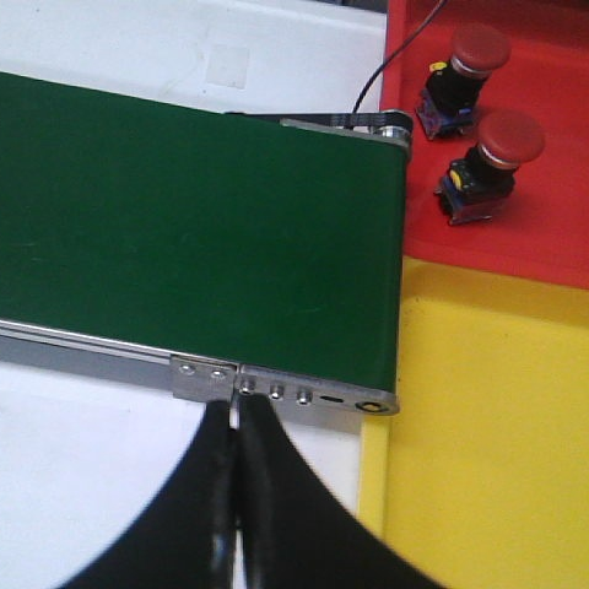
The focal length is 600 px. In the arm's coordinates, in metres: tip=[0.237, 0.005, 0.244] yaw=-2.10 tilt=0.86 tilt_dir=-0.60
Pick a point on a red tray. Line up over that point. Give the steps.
Red tray: at (560, 232)
Spot straight below the gripper: (216, 551)
Gap right in the image ≈ 0.235 m
Gap up in the image ≈ 0.199 m
Image right, in the arm's axes = (cos(yaw), sin(yaw)) = (cos(-2.10), sin(-2.10)) = (-0.505, -0.863)
Image up, in the arm's axes = (-sin(yaw), cos(yaw)) = (0.863, -0.505)
Move = gap right * image right + gap up * image up = 0.235 * (-0.505, -0.863) + 0.199 * (0.863, -0.505) = (0.053, -0.303) m
Target = tip + move = (0.237, 0.005) + (0.053, -0.303) = (0.290, -0.298) m
Length of the move = sqrt(0.053^2 + (-0.303)^2) = 0.308 m
Already lined up (within 0.02 m)? 0.308 >= 0.02, so no
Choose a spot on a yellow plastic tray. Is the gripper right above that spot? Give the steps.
Yellow plastic tray: at (497, 487)
Spot straight below the gripper: (216, 551)
Gap right in the image ≈ 0.156 m
Gap up in the image ≈ 0.032 m
Image right, in the arm's axes = (cos(yaw), sin(yaw)) = (cos(-2.10), sin(-2.10)) = (-0.505, -0.863)
Image up, in the arm's axes = (-sin(yaw), cos(yaw)) = (0.863, -0.505)
Move = gap right * image right + gap up * image up = 0.156 * (-0.505, -0.863) + 0.032 * (0.863, -0.505) = (-0.051, -0.151) m
Target = tip + move = (0.237, 0.005) + (-0.051, -0.151) = (0.186, -0.146) m
Length of the move = sqrt((-0.051)^2 + (-0.151)^2) = 0.159 m
Lined up (within 0.02 m)? 0.159 >= 0.02, so no
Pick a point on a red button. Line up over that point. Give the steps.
Red button: at (480, 48)
Spot straight below the gripper: (216, 551)
Gap right in the image ≈ 0.164 m
Gap up in the image ≈ 0.284 m
Image right, in the arm's axes = (cos(yaw), sin(yaw)) = (cos(-2.10), sin(-2.10)) = (-0.505, -0.863)
Image up, in the arm's axes = (-sin(yaw), cos(yaw)) = (0.863, -0.505)
Move = gap right * image right + gap up * image up = 0.164 * (-0.505, -0.863) + 0.284 * (0.863, -0.505) = (0.162, -0.285) m
Target = tip + move = (0.237, 0.005) + (0.162, -0.285) = (0.399, -0.280) m
Length of the move = sqrt(0.162^2 + (-0.285)^2) = 0.328 m
Already lined up (within 0.02 m)? 0.328 >= 0.02, so no
